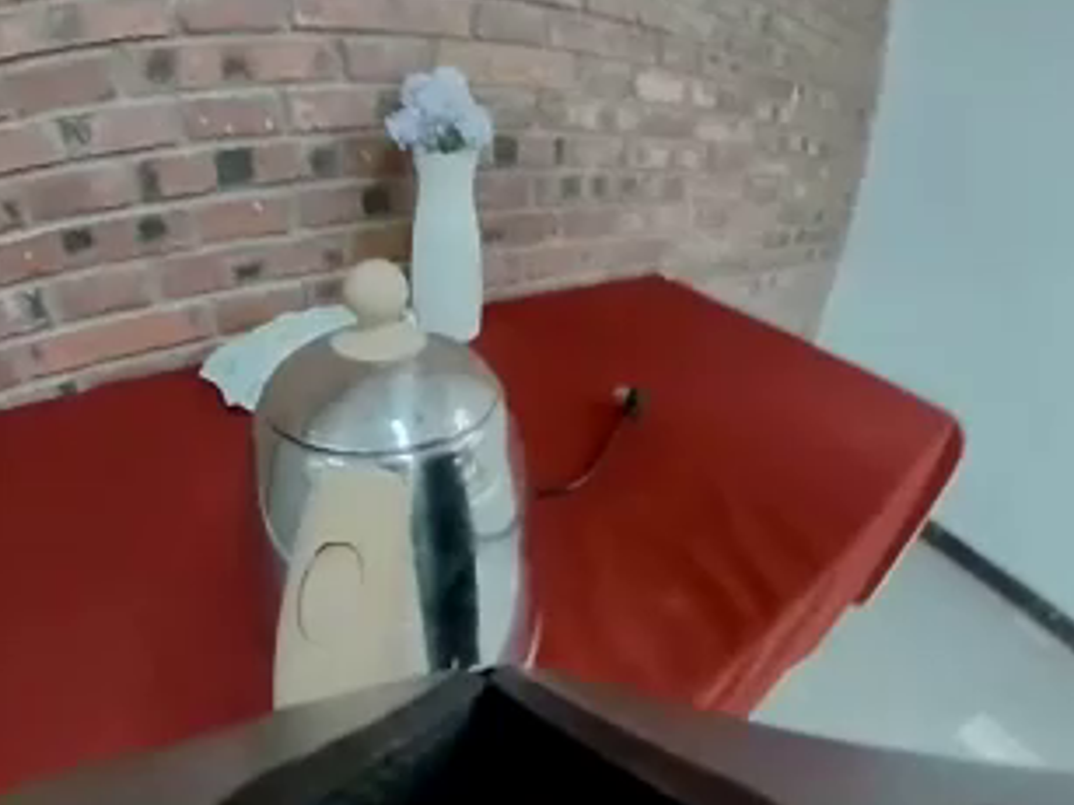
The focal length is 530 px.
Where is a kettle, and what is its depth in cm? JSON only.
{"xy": [383, 502], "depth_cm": 16.7}
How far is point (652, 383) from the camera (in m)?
0.624
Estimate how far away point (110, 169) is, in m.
0.480
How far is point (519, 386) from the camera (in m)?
0.607
